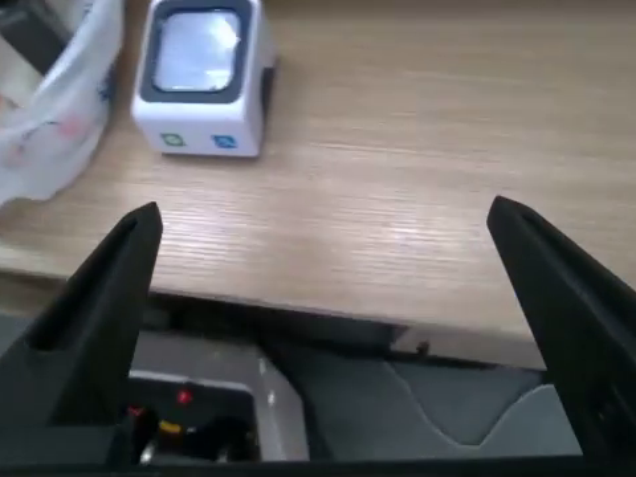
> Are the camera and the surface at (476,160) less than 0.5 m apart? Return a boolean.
True
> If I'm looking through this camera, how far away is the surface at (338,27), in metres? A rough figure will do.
0.38 m from the camera.
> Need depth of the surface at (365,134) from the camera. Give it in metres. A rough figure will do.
Estimated at 0.34 m.
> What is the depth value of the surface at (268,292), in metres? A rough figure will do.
The depth is 0.30 m.
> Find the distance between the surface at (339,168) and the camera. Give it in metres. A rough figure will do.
It's roughly 0.34 m from the lens.
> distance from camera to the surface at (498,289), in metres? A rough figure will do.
The depth is 0.31 m.
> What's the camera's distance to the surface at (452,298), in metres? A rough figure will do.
Looks like 0.30 m.
